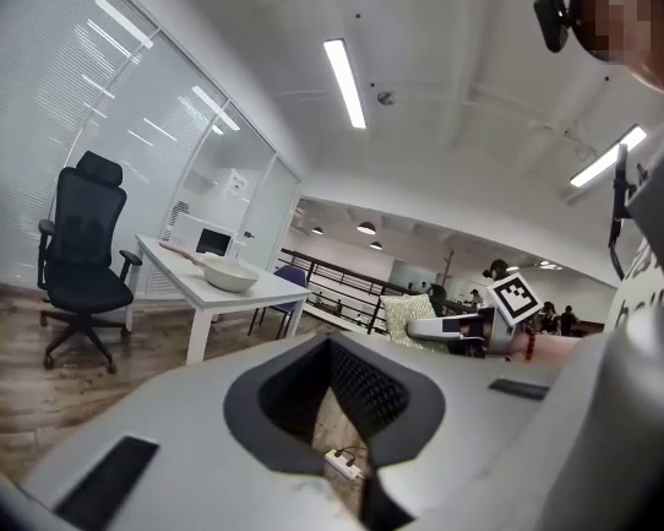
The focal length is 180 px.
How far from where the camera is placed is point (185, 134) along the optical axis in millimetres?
1214

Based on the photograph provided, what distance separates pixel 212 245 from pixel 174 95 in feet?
5.039

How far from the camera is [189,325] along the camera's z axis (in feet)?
4.838

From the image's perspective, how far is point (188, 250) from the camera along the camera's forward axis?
3.177 ft

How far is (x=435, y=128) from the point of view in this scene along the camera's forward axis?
2.345m

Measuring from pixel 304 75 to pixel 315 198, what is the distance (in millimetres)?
2089

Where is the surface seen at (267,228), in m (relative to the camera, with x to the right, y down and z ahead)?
(-1.082, -0.607, 2.942)

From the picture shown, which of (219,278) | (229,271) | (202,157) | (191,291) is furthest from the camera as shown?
(202,157)

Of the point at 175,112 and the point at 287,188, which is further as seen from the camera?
the point at 287,188

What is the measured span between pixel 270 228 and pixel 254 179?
2.995ft

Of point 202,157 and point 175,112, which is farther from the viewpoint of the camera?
point 202,157

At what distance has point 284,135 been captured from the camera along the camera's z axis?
2.394 meters

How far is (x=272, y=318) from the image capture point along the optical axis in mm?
2565

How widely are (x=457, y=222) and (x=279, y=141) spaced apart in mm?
3136

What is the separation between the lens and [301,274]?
226.5cm

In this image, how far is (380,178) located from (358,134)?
96.9 cm

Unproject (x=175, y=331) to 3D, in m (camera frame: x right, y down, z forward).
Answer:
(-1.338, 0.623, 1.288)

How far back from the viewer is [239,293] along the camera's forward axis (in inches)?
32.45

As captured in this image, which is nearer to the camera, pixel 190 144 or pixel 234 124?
pixel 190 144

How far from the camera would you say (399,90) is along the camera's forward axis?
1.879m

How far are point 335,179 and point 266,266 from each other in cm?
207.8

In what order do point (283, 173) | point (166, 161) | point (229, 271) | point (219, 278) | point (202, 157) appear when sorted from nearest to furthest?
point (219, 278)
point (229, 271)
point (166, 161)
point (202, 157)
point (283, 173)

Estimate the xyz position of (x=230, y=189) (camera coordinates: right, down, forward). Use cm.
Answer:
(-128.3, -94.1, 201.0)
